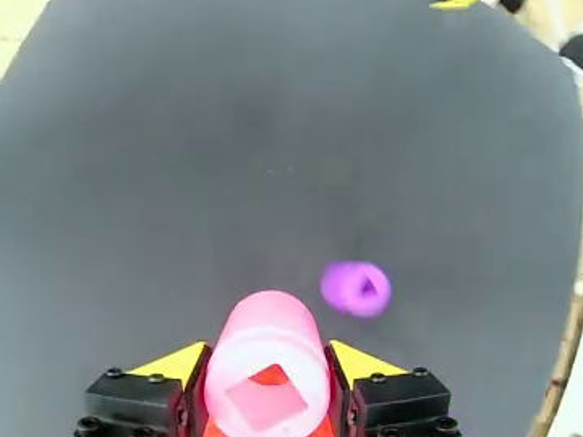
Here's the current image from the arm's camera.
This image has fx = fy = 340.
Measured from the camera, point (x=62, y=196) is nine inches away.
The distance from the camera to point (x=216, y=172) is ten inches.
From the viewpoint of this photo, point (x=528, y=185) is eleven inches away.
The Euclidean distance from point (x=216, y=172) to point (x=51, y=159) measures six inches.
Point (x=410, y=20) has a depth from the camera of twelve inches.
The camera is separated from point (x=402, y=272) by ten inches.
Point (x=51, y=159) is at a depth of nine inches.
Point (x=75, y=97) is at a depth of ten inches.
